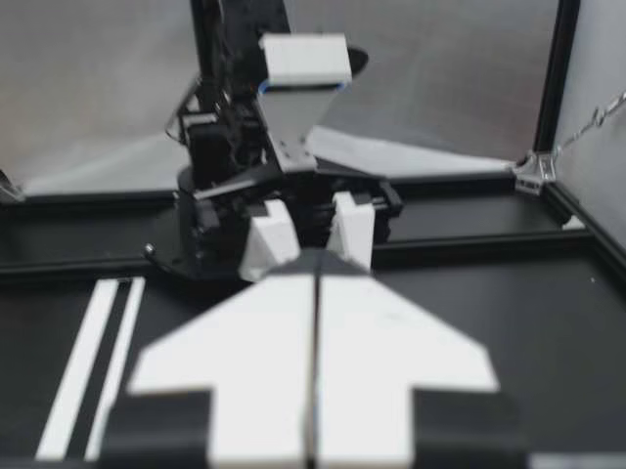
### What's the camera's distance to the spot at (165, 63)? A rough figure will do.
That's 0.88 meters.

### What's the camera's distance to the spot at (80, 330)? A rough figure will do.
That's 0.63 meters.

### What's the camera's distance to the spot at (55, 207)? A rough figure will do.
That's 0.83 meters.

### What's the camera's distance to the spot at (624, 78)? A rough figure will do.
That's 0.71 meters.

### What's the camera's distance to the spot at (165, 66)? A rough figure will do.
That's 0.88 meters.

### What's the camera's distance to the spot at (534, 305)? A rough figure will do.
That's 0.67 meters.

